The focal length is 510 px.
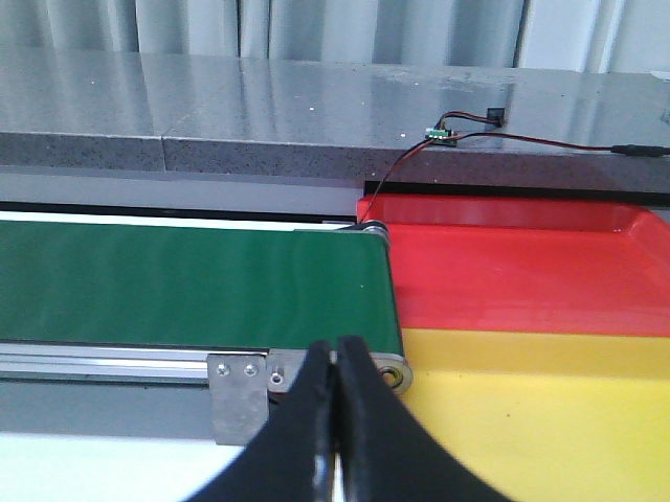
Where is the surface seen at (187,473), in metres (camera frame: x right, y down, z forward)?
(-0.082, 0.134, 0.298)

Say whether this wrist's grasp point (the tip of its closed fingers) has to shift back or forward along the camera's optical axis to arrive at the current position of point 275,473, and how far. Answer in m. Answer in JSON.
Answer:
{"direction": "back", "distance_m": 0.050}

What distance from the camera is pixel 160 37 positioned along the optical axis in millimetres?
1085

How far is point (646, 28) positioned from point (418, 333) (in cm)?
103.2

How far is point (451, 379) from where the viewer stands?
1.213ft

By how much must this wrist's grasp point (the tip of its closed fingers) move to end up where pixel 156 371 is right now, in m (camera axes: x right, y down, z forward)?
(-0.103, 0.044, 0.178)

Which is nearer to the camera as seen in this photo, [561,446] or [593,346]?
[561,446]

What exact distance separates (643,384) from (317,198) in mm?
363

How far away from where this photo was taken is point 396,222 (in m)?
0.596

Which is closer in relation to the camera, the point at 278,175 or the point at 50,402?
the point at 50,402

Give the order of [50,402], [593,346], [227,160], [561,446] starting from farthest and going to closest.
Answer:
[227,160] → [593,346] → [50,402] → [561,446]

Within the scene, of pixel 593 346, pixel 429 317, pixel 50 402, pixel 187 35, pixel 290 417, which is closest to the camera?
pixel 290 417

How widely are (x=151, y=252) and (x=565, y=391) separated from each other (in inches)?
12.29

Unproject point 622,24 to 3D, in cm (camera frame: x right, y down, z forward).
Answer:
(59.4, -43.8, 106.1)

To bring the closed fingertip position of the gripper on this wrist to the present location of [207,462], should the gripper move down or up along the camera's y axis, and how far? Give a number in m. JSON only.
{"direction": "down", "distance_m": 0.100}

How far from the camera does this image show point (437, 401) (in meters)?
0.351

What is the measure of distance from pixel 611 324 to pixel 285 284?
285 mm

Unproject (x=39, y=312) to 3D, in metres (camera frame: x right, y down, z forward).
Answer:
(-0.177, 0.044, 0.315)

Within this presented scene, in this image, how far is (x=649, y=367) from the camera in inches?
14.63

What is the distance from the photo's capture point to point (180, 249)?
1.280 ft

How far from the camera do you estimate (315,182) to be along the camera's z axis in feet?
1.932

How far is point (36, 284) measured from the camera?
0.341 m

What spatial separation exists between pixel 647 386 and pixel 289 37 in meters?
0.934

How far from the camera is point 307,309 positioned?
1.074ft

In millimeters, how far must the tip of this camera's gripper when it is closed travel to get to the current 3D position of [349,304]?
216

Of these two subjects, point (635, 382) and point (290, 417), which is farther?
point (635, 382)

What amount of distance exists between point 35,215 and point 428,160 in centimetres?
44.4
